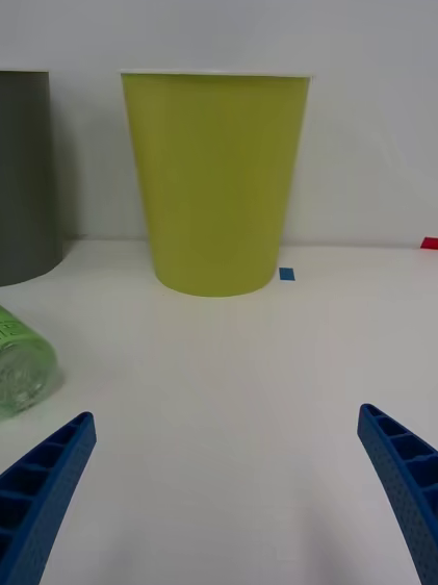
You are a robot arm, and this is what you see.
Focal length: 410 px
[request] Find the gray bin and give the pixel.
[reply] <16, 175>
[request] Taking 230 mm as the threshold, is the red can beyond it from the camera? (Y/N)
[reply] This photo doesn't show any red can.
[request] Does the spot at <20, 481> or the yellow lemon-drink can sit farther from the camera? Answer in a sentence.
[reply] I don't see any yellow lemon-drink can in this image.
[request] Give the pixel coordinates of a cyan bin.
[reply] I don't see the cyan bin anywhere in the frame.
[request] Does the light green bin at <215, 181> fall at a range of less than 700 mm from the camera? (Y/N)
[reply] Y
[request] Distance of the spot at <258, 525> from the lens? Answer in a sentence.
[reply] The depth is 231 mm.
